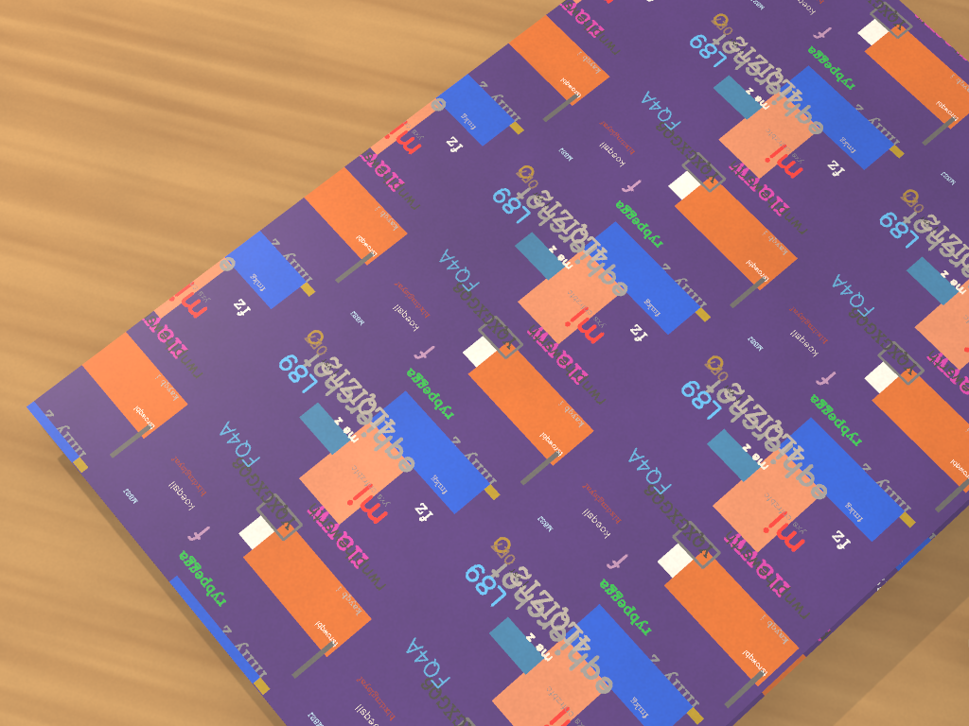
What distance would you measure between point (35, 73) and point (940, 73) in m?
0.24

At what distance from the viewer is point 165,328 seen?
38.5cm

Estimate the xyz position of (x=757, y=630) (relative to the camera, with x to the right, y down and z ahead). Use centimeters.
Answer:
(6.2, 6.1, 36.0)

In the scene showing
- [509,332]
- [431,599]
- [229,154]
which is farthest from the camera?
[229,154]

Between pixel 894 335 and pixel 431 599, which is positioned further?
pixel 894 335

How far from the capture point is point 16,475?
0.39 m

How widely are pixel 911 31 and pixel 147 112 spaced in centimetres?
20.4

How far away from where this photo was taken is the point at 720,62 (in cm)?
41.3

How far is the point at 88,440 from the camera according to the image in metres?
0.38

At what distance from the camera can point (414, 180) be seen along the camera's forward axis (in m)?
0.40

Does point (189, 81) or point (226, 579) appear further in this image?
point (189, 81)

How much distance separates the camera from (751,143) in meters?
0.40

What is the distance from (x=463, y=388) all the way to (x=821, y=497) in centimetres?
8.9

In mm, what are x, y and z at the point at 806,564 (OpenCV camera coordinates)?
(75, 47, 365)

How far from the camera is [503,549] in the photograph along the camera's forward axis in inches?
14.41

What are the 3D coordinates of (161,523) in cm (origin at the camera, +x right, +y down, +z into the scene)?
(-7.5, 3.7, 36.8)

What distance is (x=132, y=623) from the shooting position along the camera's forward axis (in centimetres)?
37.3

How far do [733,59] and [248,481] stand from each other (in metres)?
0.17

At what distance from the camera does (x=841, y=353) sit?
1.259ft

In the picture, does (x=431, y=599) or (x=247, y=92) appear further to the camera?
(x=247, y=92)

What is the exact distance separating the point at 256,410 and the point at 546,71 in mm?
118

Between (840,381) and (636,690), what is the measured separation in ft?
0.30

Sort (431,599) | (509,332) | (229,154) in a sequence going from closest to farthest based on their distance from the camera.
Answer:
1. (431,599)
2. (509,332)
3. (229,154)
